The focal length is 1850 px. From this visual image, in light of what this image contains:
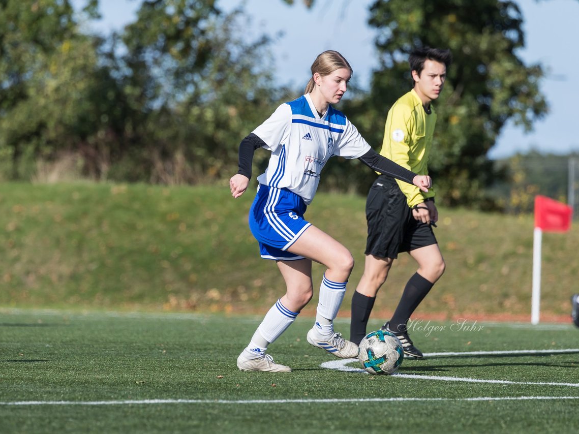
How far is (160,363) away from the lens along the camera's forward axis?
13385 millimetres

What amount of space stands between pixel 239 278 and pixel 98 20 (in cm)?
1025

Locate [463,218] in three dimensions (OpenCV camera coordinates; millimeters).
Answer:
(4034, 41, 42997)

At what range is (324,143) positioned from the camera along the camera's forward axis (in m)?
12.3

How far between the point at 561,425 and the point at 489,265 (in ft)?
98.2

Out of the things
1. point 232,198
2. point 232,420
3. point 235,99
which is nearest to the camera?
point 232,420

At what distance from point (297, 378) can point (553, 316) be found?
2198 cm

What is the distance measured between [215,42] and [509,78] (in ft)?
44.6

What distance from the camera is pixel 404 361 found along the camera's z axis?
14491mm

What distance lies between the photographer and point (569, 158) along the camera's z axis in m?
65.9

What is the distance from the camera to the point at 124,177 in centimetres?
5778

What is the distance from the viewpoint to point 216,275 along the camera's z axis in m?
39.6

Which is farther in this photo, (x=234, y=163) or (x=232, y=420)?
(x=234, y=163)

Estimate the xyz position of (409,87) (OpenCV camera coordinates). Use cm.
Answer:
(335, -360, 5155)

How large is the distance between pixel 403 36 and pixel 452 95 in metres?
2.84

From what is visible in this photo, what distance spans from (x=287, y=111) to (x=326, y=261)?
101 cm

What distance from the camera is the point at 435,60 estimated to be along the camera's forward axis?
14.9 m

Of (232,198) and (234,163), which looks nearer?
(232,198)

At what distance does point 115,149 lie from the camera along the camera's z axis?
6184 centimetres

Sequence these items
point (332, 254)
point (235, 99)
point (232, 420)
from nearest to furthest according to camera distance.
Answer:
1. point (232, 420)
2. point (332, 254)
3. point (235, 99)

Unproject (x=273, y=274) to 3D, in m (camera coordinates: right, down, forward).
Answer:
(-0.34, 1.22, 39.09)

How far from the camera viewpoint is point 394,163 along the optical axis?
42.9 feet

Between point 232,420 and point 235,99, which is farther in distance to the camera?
point 235,99
